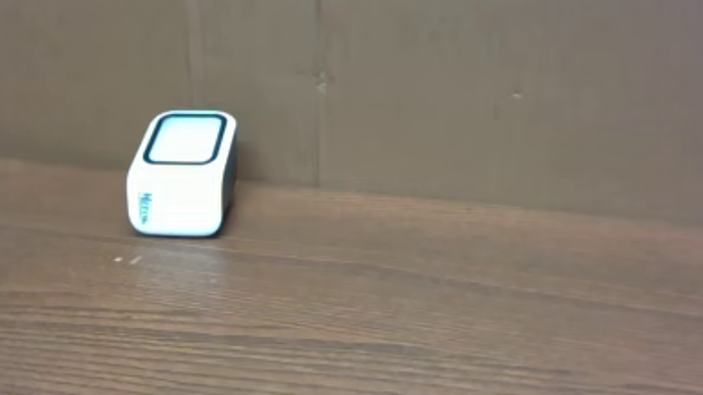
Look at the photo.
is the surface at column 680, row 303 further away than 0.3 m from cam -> yes
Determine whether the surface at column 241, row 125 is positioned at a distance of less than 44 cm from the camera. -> no
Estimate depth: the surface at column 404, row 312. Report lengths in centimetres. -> 43.9 cm
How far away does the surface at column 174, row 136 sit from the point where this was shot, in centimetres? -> 55.6 cm
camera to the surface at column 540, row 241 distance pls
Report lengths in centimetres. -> 54.9 cm
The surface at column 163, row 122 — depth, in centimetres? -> 57.5 cm
